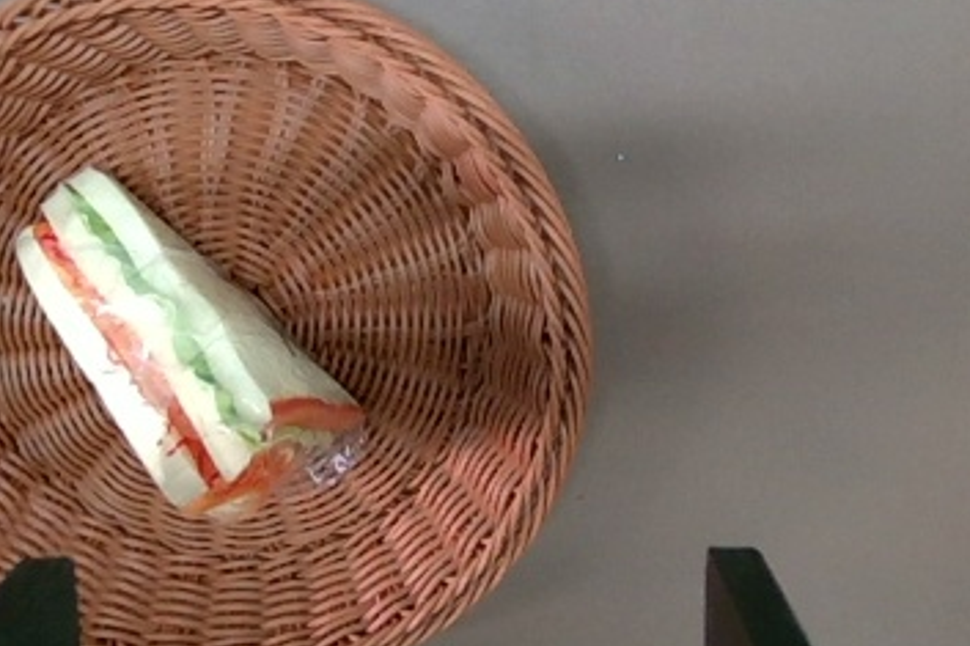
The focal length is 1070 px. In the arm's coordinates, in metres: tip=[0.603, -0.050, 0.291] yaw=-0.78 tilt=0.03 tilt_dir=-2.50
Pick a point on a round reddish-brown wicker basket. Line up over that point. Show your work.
Round reddish-brown wicker basket: pixel (399, 163)
Spot straight below the gripper: (433, 172)
Error right in the image: about -0.013 m
Error up in the image: about 0.004 m
Image right, in the arm's axes = (cos(yaw), sin(yaw)) = (cos(-0.78), sin(-0.78)) = (0.711, -0.703)
Image up, in the arm's axes = (-sin(yaw), cos(yaw)) = (0.703, 0.711)
Move = error right * image right + error up * image up = -0.013 * (0.711, -0.703) + 0.004 * (0.703, 0.711) = (-0.006, 0.012) m
New position = tip + move = (0.603, -0.050) + (-0.006, 0.012) = (0.597, -0.038) m
Distance to move = sqrt((-0.006)^2 + 0.012^2) = 0.013 m
Lined up before the move (within 0.02 m)? 0.013 < 0.02, so yes
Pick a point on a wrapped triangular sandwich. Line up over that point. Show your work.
Wrapped triangular sandwich: pixel (185, 350)
Spot straight below the gripper: (433, 172)
Error right in the image: about -0.082 m
Error up in the image: about -0.043 m
Image right, in the arm's axes = (cos(yaw), sin(yaw)) = (cos(-0.78), sin(-0.78)) = (0.711, -0.703)
Image up, in the arm's axes = (-sin(yaw), cos(yaw)) = (0.703, 0.711)
Move = error right * image right + error up * image up = -0.082 * (0.711, -0.703) + (-0.043) * (0.703, 0.711) = (-0.089, 0.027) m
New position = tip + move = (0.603, -0.050) + (-0.089, 0.027) = (0.514, -0.023) m
Distance to move = sqrt((-0.089)^2 + 0.027^2) = 0.093 m
Lined up before the move (within 0.02 m)? 0.093 >= 0.02, so no
